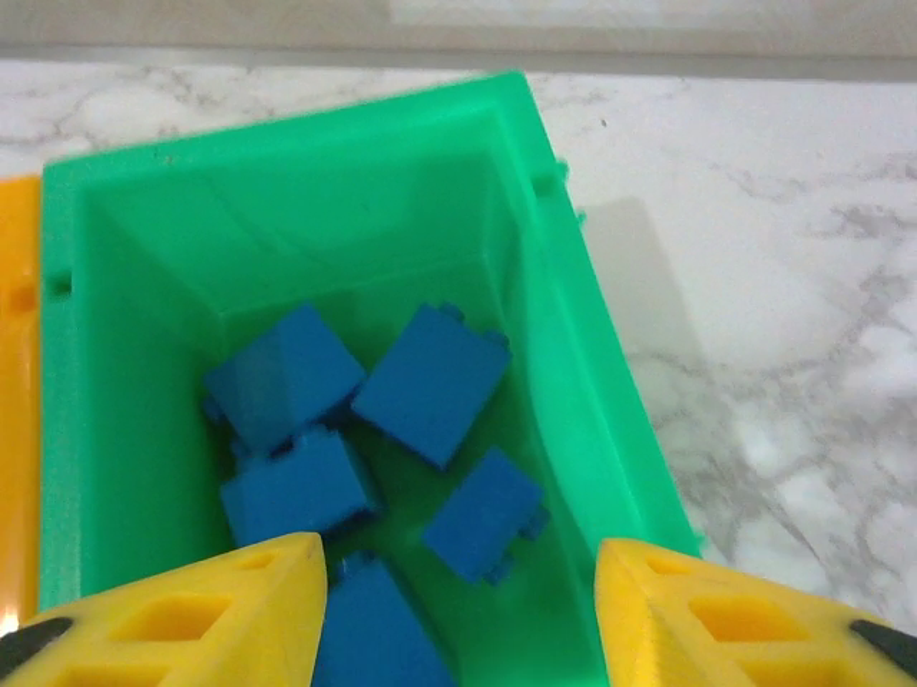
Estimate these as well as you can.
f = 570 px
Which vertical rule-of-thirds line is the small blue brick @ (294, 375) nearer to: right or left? left
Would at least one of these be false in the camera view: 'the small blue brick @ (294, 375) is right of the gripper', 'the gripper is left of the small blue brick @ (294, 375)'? yes
